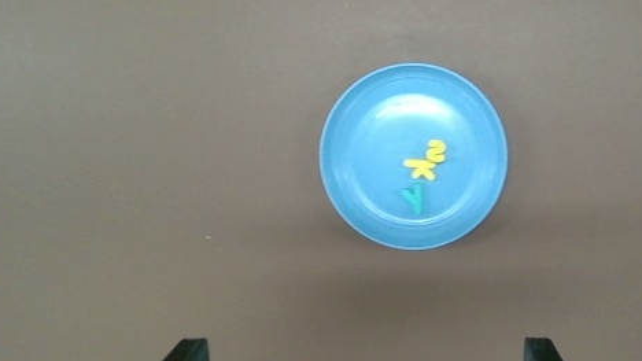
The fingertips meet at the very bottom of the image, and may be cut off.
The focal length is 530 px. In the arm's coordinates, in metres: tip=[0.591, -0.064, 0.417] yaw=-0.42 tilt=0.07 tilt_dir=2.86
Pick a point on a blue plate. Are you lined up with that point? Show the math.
Blue plate: at (414, 143)
Spot straight below the gripper: (418, 168)
Error right in the image ≈ -0.003 m
Error up in the image ≈ 0.027 m
Image right, in the arm's axes = (cos(yaw), sin(yaw)) = (cos(-0.42), sin(-0.42)) = (0.913, -0.408)
Image up, in the arm's axes = (-sin(yaw), cos(yaw)) = (0.408, 0.913)
Move = error right × image right + error up × image up = -0.003 × (0.913, -0.408) + 0.027 × (0.408, 0.913) = (0.008, 0.026) m
Goal = tip + move = (0.591, -0.064) + (0.008, 0.026) = (0.599, -0.038) m
Length of the move = √(0.008² + 0.026²) = 0.027 m
Lined up (within 0.02 m)? 0.027 ≥ 0.02, so no
